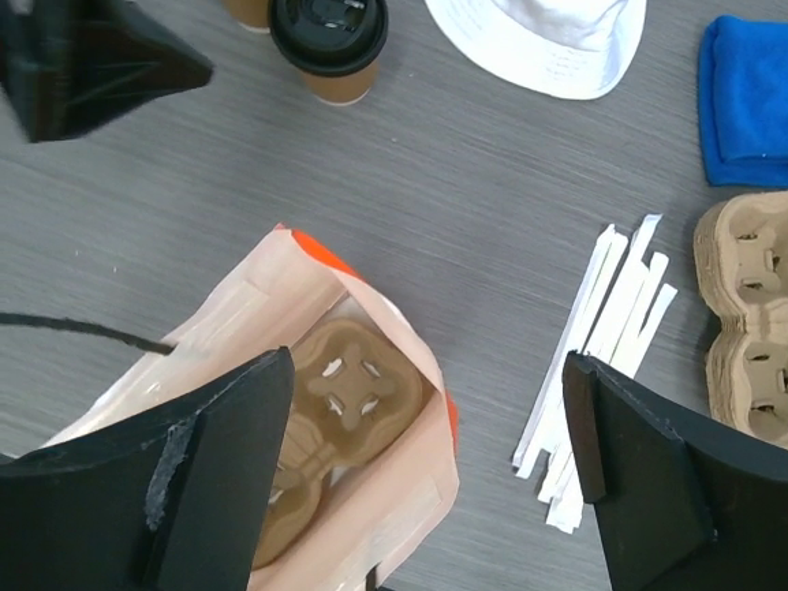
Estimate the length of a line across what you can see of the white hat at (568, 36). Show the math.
Real span ≈ 18.8 cm
Opposite edges: (447, 36), (641, 36)
Span in the image = 641 − 447 = 194 px
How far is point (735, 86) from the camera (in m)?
0.491
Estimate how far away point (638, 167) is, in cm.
51.0
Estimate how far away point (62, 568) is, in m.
0.062
